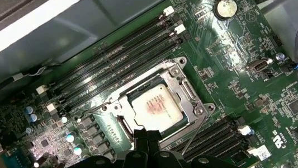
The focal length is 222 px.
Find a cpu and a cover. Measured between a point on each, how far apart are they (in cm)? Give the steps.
Cpu: pixel (153, 109), depth ≈ 22.1 cm
Cover: pixel (183, 87), depth ≈ 22.1 cm
Gap in the image plane ≈ 3.8 cm
Depth gap = 22.1 - 22.1 = 0.0 cm
Straight-line distance = √(gap in the image plane² + depth gap²) = √(3.8² + 0.0²) = 3.8 cm
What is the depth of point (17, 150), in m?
0.233
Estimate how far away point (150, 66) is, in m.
0.229
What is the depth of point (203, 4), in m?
0.229
